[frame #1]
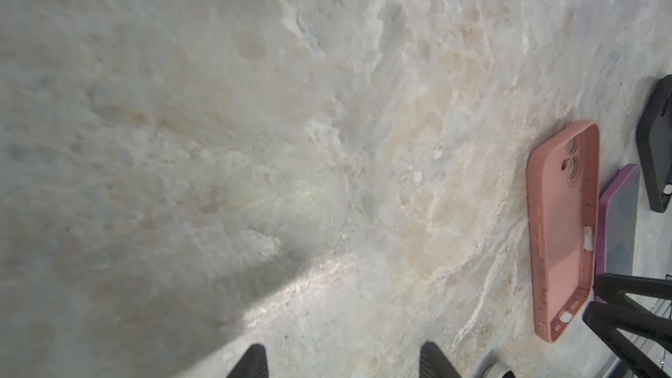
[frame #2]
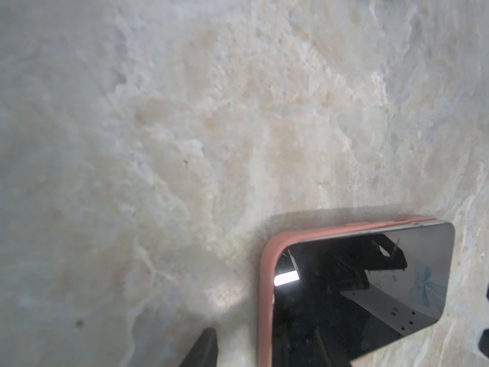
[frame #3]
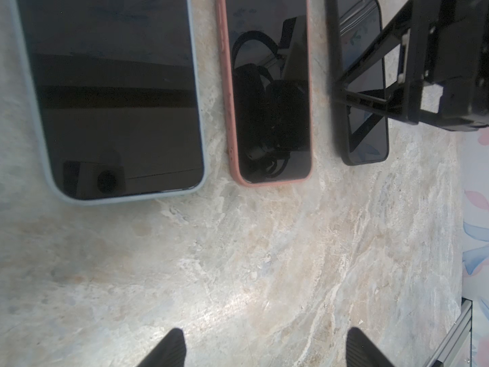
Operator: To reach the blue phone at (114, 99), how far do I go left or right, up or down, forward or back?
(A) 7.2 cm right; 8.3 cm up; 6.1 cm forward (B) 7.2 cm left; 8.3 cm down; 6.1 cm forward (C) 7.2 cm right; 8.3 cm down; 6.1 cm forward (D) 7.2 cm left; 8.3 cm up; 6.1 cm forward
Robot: D
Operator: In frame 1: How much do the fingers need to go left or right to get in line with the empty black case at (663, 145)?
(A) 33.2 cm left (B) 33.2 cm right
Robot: B
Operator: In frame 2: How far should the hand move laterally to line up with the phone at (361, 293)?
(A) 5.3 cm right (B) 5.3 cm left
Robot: A
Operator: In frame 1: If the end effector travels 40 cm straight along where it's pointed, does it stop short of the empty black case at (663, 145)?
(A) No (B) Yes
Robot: A
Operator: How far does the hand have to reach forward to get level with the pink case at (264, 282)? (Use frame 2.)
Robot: 1.3 cm.
